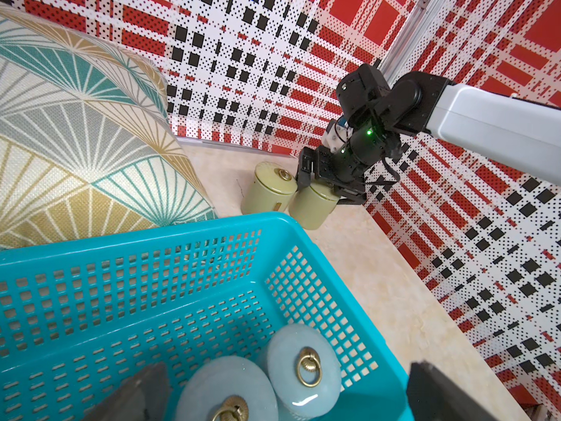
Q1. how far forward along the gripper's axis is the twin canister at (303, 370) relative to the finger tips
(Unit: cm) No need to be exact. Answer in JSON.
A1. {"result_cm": 10}

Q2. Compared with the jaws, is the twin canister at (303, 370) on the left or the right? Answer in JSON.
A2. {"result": "right"}

